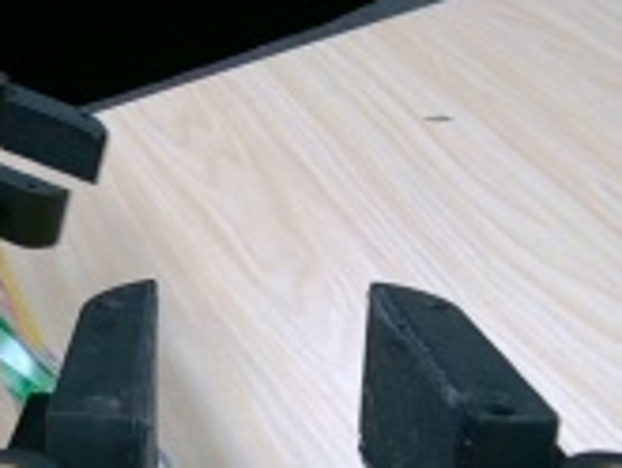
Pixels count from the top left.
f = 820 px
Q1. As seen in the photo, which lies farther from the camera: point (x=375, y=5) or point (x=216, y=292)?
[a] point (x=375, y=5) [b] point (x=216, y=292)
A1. a

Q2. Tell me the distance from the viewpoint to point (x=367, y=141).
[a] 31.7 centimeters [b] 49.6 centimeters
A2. b

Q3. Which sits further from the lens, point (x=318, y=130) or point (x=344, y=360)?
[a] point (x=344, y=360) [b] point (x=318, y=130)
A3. b

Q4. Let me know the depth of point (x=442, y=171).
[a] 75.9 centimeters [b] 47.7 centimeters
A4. b

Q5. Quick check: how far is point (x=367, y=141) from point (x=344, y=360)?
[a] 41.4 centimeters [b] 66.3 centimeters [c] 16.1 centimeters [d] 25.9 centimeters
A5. c

